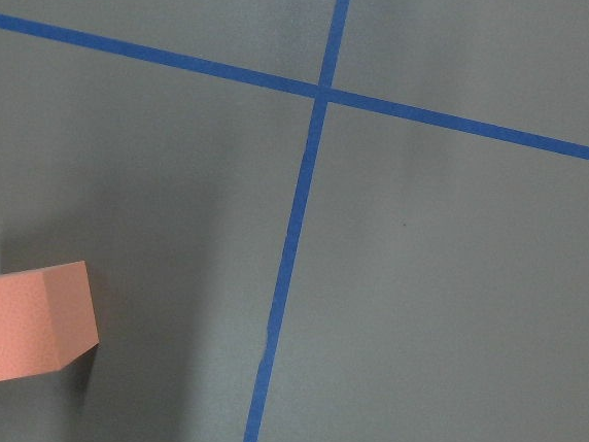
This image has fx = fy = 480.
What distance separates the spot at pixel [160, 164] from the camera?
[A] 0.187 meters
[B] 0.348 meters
B
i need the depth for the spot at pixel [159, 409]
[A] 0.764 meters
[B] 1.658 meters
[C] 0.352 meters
C
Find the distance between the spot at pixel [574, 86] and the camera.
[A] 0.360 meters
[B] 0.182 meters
A
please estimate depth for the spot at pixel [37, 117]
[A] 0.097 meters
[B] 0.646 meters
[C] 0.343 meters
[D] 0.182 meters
C
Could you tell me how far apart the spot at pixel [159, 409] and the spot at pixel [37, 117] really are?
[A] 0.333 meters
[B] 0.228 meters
B
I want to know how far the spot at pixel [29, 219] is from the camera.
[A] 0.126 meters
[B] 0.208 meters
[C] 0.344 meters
C
